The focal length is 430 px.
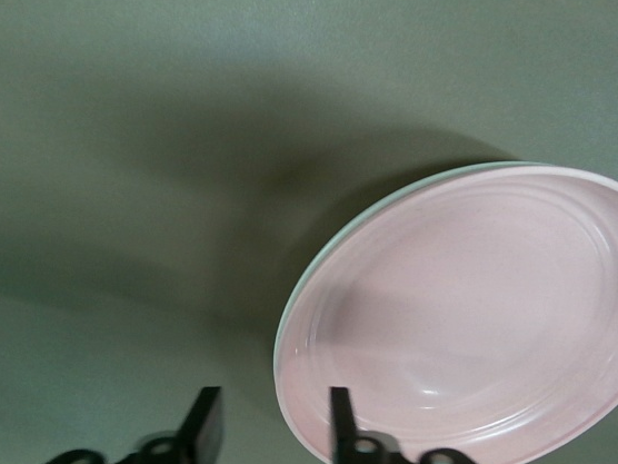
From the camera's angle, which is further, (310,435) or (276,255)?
(310,435)

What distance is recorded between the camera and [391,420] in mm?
245

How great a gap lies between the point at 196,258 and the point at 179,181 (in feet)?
0.12

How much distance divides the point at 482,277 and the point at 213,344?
14.1cm

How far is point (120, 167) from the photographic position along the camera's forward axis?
0.18m

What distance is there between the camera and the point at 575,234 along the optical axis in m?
0.21

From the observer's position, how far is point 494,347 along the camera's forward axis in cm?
23.4

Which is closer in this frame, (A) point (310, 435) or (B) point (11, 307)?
(B) point (11, 307)

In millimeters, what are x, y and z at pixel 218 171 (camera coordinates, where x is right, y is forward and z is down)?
(-39, 187, -26)

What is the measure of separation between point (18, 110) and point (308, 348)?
0.16 metres

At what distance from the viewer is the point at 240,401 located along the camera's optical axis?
24.1 cm

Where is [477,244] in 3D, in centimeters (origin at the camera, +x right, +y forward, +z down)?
(8.0, 20.6, 0.6)

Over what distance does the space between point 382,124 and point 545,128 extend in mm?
76

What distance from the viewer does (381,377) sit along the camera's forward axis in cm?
23.2

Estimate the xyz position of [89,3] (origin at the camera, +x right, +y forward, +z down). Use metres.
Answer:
(-0.080, 0.157, -0.083)

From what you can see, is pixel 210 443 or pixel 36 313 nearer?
pixel 210 443

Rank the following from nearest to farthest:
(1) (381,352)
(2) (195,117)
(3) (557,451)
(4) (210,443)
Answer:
(4) (210,443), (2) (195,117), (1) (381,352), (3) (557,451)

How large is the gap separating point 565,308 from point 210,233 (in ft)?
0.62

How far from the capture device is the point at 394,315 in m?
0.22

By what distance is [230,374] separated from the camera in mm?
232

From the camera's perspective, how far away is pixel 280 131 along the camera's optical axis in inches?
7.22

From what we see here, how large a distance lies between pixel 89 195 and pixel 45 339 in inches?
3.26

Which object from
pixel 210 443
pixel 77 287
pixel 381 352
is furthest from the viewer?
pixel 381 352
